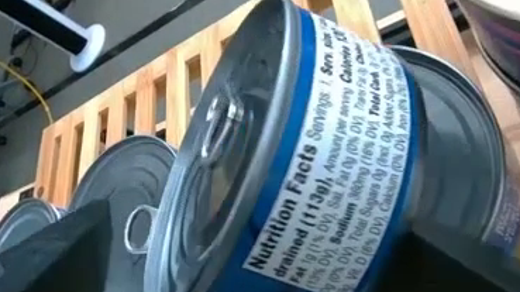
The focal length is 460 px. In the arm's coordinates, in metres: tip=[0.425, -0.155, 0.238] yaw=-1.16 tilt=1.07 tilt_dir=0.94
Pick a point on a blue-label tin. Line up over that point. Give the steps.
Blue-label tin: at (330, 189)
Where the gripper would land: (242, 216)
Gap right in the image ≈ 0.029 m
Gap up in the image ≈ -0.005 m (measured parallel to the ground, though from here the point appears above the landing spot)
Image right, in the arm's axes = (cos(yaw), sin(yaw)) = (cos(-1.16), sin(-1.16)) = (0.399, -0.917)
Image up, in the arm's axes = (-sin(yaw), cos(yaw)) = (0.917, 0.399)
Move = gap right · image right + gap up · image up = 0.029 · (0.399, -0.917) + (-0.005) · (0.917, 0.399) = (0.007, -0.029) m
New position = tip + move = (0.425, -0.155) + (0.007, -0.029) = (0.432, -0.184) m
Distance to move = √(0.007² + (-0.029)²) = 0.030 m
Lined up already (within 0.02 m)? 0.030 ≥ 0.02, so no
